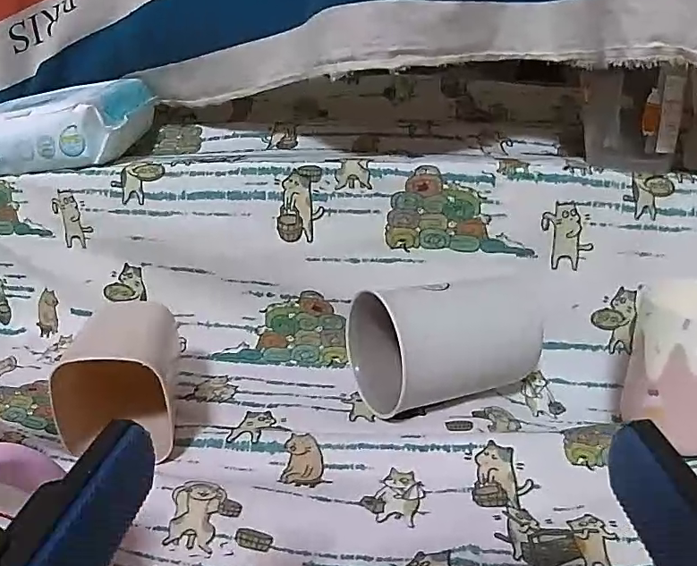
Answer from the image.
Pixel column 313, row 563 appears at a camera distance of 222 mm.
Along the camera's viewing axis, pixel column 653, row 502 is 83 mm out.
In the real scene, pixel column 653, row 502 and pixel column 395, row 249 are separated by 328 mm, point to point.
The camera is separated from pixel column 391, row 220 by 399 mm.
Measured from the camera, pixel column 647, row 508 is 86 mm away.
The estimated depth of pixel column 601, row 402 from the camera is 381 mm.
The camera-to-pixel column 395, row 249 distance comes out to 404 mm.
